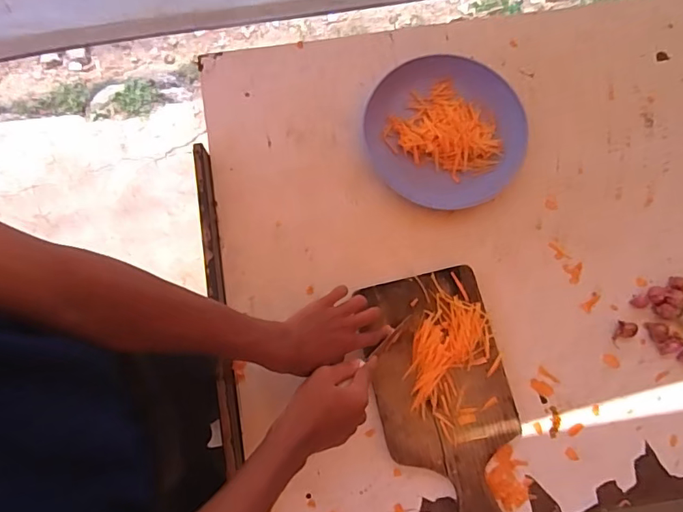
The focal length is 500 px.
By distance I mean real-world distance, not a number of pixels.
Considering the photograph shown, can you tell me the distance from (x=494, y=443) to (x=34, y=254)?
553 mm

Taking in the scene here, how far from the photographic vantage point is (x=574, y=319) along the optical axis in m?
0.678

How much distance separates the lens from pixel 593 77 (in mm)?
760

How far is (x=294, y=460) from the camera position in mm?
473

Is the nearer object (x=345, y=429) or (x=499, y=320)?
(x=345, y=429)

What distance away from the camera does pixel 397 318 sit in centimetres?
65.0

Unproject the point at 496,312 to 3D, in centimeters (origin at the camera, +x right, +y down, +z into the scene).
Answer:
(20.8, 7.6, 67.4)

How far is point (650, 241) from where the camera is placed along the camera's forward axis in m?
0.709

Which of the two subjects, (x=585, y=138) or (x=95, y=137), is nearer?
(x=585, y=138)

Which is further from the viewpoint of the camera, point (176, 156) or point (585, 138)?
point (176, 156)

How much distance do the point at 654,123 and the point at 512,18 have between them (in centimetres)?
26.0

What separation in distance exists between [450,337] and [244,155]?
37.4 centimetres

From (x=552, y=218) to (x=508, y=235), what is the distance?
2.75 inches

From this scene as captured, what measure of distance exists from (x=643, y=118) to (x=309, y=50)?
0.498 metres

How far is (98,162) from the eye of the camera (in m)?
1.491

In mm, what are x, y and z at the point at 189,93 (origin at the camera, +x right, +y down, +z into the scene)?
(-524, -558, 1704)

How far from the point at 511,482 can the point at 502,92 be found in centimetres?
51.8

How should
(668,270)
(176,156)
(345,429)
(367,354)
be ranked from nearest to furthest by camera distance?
(345,429), (367,354), (668,270), (176,156)

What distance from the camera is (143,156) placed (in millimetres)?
1505

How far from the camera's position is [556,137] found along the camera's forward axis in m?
0.749

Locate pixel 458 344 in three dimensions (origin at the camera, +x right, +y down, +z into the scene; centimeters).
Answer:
(14.8, 11.3, 63.8)

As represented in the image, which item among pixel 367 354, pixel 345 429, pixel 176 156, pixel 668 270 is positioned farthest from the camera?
pixel 176 156

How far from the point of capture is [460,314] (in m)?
0.651
